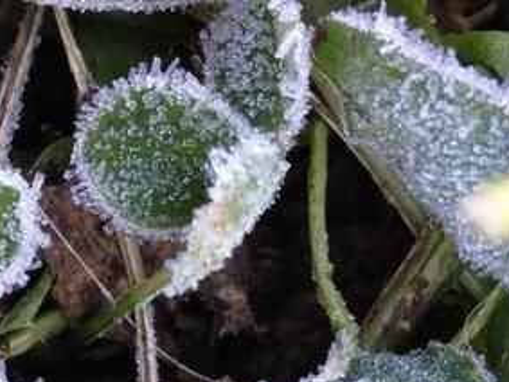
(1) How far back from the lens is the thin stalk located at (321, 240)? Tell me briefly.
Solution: The distance between the lens and the thin stalk located at (321, 240) is 0.151 metres.
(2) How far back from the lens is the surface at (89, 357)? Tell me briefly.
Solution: The distance between the lens and the surface at (89, 357) is 0.163 metres.
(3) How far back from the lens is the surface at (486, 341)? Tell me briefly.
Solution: The distance between the lens and the surface at (486, 341) is 0.149 metres.
